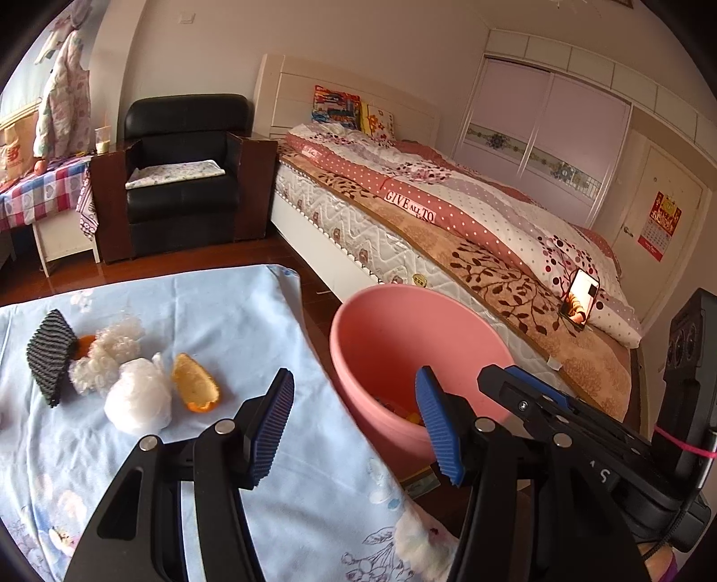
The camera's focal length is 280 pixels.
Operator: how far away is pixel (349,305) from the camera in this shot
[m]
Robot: 0.314
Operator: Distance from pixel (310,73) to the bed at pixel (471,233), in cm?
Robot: 170.2
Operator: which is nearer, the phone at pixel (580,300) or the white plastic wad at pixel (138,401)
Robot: white plastic wad
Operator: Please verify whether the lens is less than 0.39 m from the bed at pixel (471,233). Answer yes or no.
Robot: No
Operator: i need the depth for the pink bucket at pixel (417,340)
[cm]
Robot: 40.7
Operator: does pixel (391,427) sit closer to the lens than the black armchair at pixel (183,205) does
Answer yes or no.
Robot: Yes
